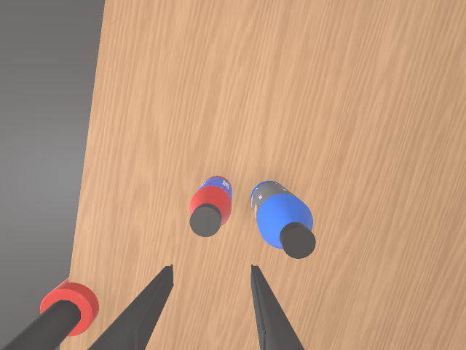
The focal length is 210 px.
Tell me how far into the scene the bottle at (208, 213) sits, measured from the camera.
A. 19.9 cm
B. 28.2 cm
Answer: A
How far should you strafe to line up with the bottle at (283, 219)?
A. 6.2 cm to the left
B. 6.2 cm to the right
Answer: B
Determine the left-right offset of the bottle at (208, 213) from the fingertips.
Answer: 1.2 cm to the left
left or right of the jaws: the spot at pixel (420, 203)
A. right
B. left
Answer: A
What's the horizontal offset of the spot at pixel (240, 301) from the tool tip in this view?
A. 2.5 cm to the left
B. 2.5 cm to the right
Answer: B
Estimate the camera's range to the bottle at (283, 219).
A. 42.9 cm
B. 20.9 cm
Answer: B
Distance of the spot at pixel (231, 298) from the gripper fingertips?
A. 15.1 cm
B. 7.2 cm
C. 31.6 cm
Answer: C
